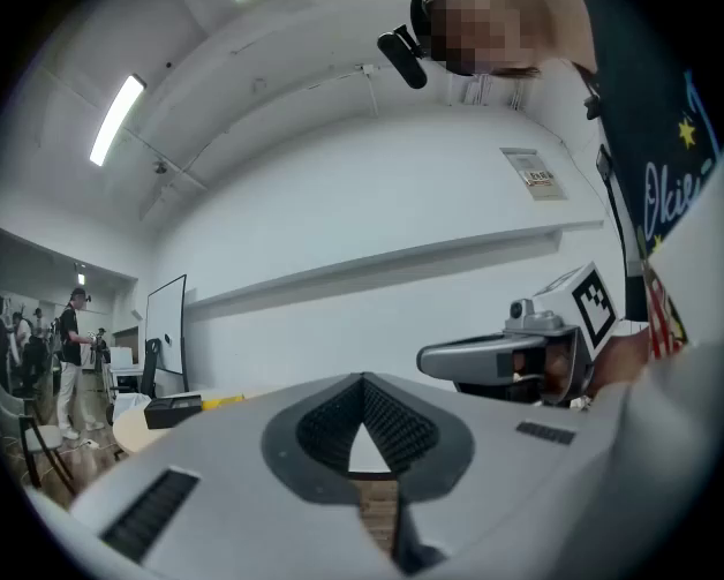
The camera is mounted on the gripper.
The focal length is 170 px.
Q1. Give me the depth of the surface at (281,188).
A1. 50.4 inches.

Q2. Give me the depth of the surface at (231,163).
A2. 60.0 inches.

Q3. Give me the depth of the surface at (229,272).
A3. 47.4 inches.

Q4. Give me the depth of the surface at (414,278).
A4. 40.0 inches.

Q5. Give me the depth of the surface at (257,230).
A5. 48.4 inches.

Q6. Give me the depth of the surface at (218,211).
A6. 57.3 inches.

